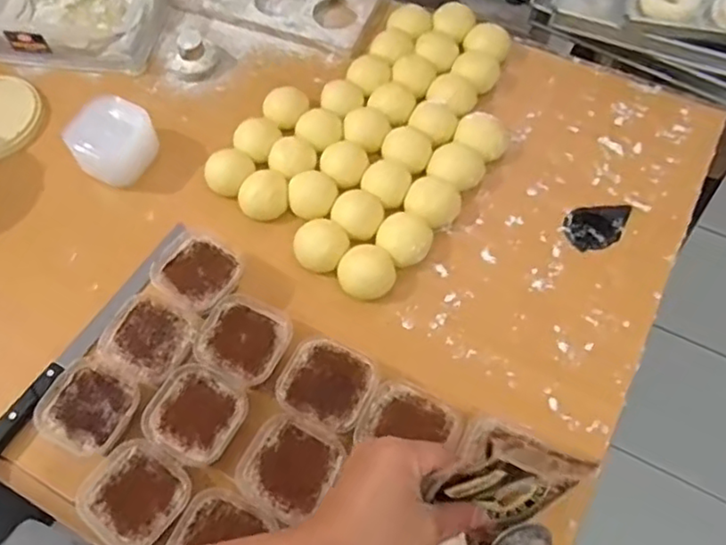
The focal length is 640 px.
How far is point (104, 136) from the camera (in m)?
0.690
